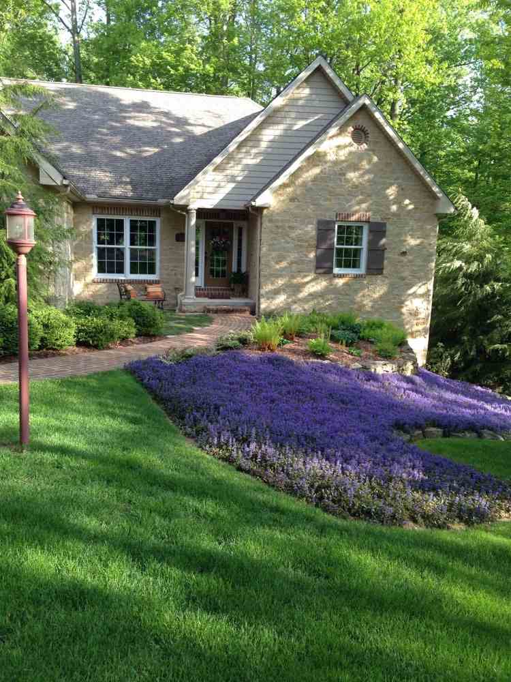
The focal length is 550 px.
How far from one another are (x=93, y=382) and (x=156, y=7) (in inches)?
1161

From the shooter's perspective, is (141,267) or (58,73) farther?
(58,73)

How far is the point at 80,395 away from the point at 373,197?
1122cm

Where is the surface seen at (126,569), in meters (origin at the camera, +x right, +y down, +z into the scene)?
(-0.87, 1.53, 3.69)

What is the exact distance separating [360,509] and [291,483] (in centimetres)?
74

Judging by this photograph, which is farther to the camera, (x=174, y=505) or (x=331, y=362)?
(x=331, y=362)

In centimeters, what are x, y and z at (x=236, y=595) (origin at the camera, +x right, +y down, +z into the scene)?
(-12, 163, 352)

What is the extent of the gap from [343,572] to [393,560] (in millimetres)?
515

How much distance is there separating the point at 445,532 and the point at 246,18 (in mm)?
32371

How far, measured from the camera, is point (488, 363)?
1820cm

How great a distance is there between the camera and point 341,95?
1723cm

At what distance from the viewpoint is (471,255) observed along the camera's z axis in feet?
59.8

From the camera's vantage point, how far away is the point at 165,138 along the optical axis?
19469mm

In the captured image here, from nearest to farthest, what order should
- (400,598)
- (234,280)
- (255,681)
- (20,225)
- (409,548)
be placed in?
(255,681) → (400,598) → (409,548) → (20,225) → (234,280)

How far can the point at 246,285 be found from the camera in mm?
18359

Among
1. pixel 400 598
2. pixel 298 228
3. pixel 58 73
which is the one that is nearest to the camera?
pixel 400 598

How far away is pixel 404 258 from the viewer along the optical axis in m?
16.4

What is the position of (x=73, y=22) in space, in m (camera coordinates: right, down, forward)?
(-9.79, -17.18, 29.64)

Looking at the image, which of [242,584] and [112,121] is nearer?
[242,584]

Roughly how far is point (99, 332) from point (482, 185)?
2035cm

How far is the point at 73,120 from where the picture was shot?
19.2 meters

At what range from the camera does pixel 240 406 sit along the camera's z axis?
7.46 m

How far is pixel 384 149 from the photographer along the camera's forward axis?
15617 mm
